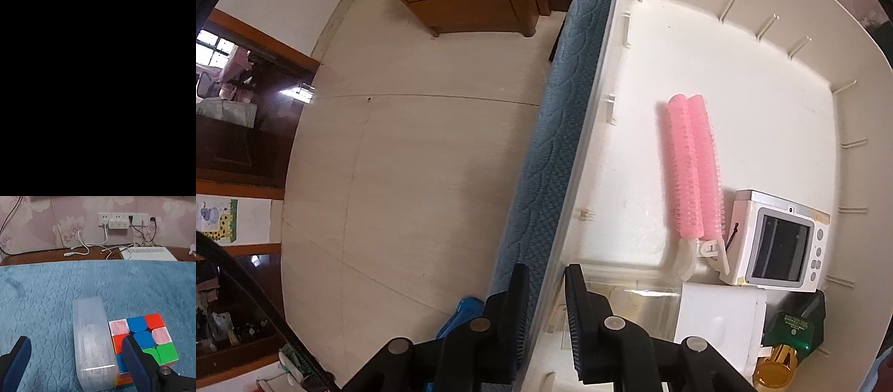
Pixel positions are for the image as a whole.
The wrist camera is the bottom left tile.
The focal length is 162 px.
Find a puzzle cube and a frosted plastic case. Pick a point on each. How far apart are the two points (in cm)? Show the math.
Puzzle cube: pixel (146, 336), depth ≈ 13.5 cm
Frosted plastic case: pixel (92, 346), depth ≈ 13.1 cm
Gap across the image ≈ 5.0 cm
Depth gap = 13.5 - 13.1 = 0.4 cm
Total distance = sqrt(gap across the image^2 + depth gap^2) = sqrt(5.0^2 + 0.4^2) = 5.0 cm
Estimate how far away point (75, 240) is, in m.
1.07
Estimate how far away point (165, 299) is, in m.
0.24
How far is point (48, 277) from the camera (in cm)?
31.5
